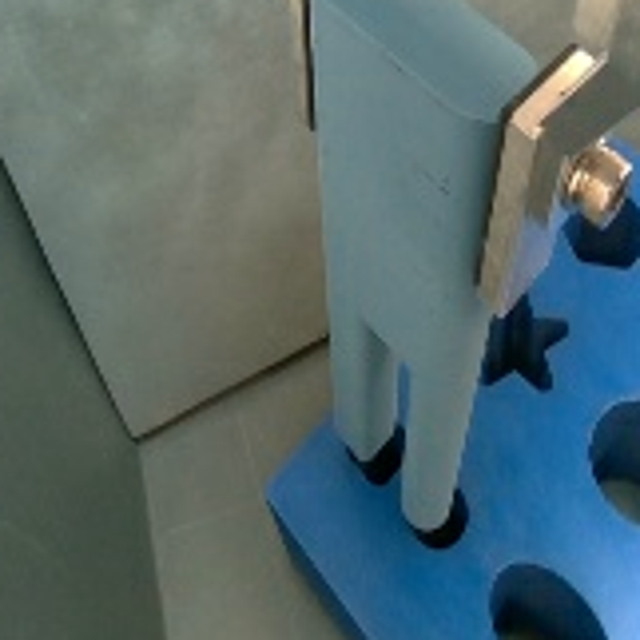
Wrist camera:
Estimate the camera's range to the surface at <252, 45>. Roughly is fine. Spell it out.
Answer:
Thirty-three centimetres
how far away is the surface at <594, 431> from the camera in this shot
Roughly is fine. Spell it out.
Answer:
Twenty-five centimetres
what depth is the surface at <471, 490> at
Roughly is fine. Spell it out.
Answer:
Twenty-four centimetres
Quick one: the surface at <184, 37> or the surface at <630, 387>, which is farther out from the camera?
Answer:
The surface at <184, 37>
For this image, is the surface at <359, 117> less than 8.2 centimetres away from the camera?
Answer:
No
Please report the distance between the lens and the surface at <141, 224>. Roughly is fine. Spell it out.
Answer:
Thirty-three centimetres
